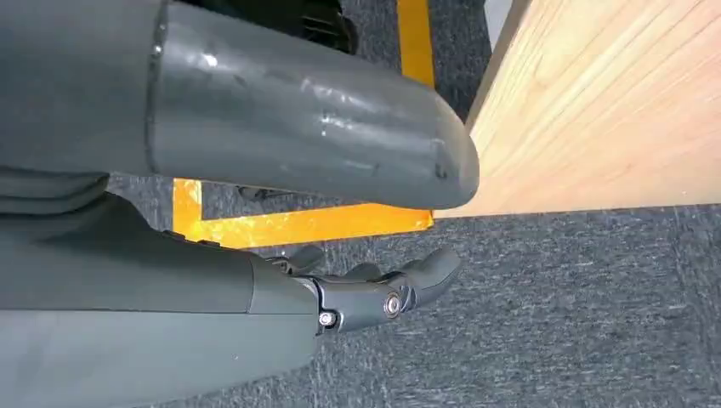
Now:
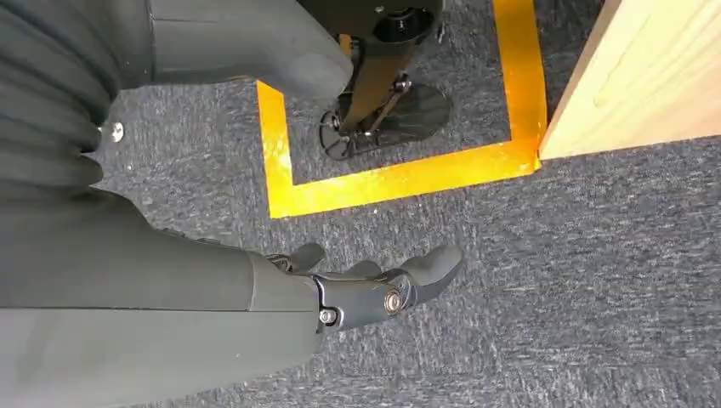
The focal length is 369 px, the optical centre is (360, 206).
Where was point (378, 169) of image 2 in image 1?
[290, 212]
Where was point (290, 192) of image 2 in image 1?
[198, 226]
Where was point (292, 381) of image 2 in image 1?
out of view
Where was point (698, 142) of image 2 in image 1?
[548, 215]
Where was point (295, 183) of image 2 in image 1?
[204, 217]
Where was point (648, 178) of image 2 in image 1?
[514, 241]
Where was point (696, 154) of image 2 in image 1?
[547, 225]
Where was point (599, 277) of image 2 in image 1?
[475, 324]
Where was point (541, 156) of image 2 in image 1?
[433, 215]
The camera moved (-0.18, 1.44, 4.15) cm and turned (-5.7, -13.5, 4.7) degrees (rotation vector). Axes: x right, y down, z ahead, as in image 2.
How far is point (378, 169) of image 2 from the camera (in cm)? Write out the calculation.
In image 1: (290, 212)
Lens distortion: small
Without the rotation = (290, 212) rotated by (5.7, 13.5, -4.7) degrees = (377, 177)
Disparity in y = 177 - 169 = 8 px, too small to triangulate
Estimated depth ≈ 70.7 cm
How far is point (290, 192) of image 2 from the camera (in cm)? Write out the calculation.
In image 1: (198, 226)
Lens distortion: small
Without the rotation = (198, 226) rotated by (5.7, 13.5, -4.7) degrees = (294, 198)
Disparity in y = 198 - 192 = 6 px, too small to triangulate
Estimated depth ≈ 77.0 cm
